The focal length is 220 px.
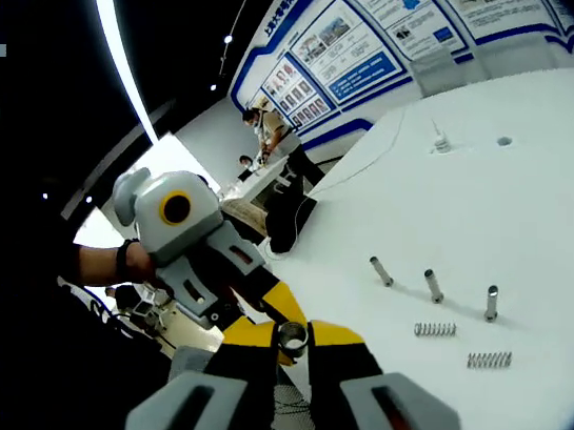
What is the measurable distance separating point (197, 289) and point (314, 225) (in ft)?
1.607

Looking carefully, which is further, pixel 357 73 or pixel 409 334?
pixel 357 73

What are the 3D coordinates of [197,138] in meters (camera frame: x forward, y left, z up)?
(4.283, 1.925, 1.649)

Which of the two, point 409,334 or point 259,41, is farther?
point 259,41

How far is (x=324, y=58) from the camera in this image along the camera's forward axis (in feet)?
7.083

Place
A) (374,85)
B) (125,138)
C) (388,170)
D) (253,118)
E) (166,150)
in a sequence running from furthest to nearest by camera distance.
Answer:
(166,150), (125,138), (253,118), (374,85), (388,170)

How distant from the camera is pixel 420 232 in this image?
323mm

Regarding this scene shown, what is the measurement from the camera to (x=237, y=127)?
459.9cm

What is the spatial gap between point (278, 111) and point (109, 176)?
12.155 ft

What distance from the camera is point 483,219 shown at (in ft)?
0.771

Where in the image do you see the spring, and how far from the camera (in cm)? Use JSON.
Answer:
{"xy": [291, 339], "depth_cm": 10.7}

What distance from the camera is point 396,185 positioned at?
0.480 m

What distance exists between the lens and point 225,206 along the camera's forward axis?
1.025 m

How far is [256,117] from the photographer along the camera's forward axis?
2482mm

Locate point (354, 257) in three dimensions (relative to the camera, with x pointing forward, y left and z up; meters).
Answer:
(0.399, -0.127, -0.079)

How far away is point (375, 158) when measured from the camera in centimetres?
68.5

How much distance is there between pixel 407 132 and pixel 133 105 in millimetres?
2905

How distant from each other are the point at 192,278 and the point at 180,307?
0.086 ft
